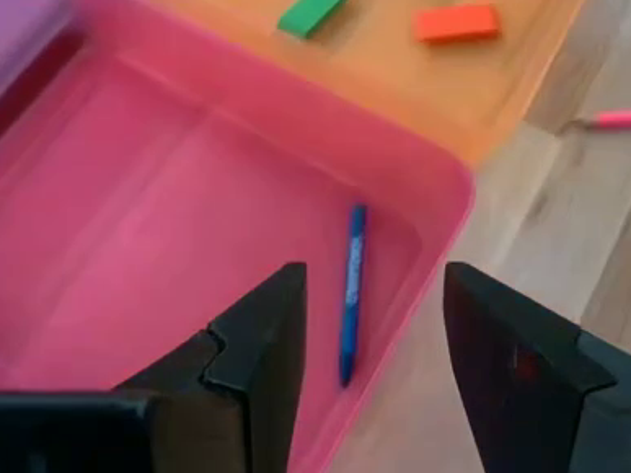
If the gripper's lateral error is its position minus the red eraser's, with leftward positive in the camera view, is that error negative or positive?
Positive
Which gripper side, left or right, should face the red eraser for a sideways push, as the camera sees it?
Right
